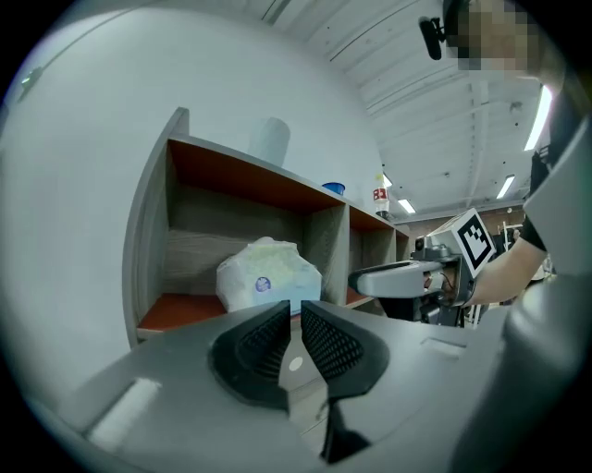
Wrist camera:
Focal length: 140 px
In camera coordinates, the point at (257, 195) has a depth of 262 millimeters.
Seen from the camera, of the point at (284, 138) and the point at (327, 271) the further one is the point at (327, 271).
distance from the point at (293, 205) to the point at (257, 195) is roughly 83 millimeters
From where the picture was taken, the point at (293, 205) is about 306 millimeters away.
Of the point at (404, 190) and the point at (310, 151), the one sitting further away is the point at (404, 190).
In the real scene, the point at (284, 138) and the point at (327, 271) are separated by 279 millimeters, point to point.
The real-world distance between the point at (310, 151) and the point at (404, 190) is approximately 4015 millimeters.
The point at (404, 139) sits 1567 millimeters from the camera.
